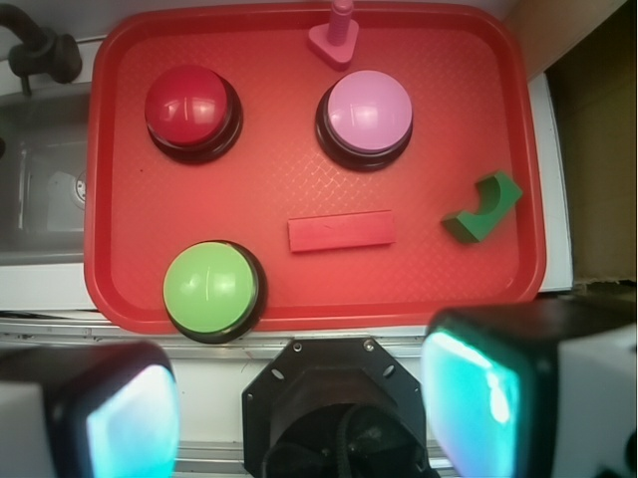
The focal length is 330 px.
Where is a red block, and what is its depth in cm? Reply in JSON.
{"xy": [340, 231], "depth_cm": 28.5}
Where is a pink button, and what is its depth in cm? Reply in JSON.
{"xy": [367, 115], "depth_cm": 26.8}
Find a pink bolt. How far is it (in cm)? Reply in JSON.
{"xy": [337, 38], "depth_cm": 29.0}
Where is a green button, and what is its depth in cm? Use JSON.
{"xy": [209, 289], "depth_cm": 24.1}
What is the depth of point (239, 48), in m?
0.309
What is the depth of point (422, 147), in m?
0.301
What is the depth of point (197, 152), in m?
0.287
